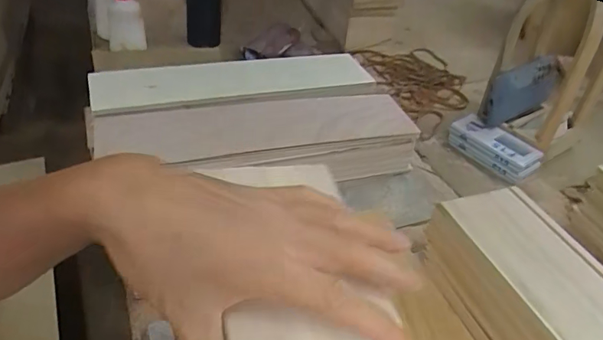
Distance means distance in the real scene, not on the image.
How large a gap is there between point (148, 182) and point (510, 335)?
1.129 ft

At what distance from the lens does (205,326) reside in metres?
0.22

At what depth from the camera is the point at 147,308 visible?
0.47m

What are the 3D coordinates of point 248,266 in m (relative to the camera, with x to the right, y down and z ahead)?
(-0.024, 0.044, 0.215)

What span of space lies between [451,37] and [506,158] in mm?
615

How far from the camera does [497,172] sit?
0.68 meters

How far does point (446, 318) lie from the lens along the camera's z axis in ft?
1.52

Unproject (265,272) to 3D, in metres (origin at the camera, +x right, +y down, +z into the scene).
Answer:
(-0.017, 0.047, 0.216)

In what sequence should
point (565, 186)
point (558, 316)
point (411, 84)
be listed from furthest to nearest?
point (411, 84) > point (565, 186) > point (558, 316)

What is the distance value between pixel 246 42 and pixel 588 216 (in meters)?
0.61

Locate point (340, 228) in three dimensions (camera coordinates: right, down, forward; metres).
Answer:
(0.021, 0.031, 0.253)

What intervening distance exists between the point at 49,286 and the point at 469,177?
25.08 inches

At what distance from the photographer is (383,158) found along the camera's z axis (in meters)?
0.62

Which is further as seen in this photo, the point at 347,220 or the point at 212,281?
the point at 347,220

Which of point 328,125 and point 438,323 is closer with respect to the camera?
point 438,323

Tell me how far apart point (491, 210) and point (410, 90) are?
0.41 meters

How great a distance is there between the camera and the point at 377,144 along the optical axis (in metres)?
0.59

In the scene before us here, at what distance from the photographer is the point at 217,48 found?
85.7cm

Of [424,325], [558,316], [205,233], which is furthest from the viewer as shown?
[424,325]

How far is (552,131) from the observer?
670 millimetres

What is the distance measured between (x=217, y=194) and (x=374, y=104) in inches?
17.27

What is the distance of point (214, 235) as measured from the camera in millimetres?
210

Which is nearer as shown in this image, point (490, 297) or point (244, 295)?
point (244, 295)
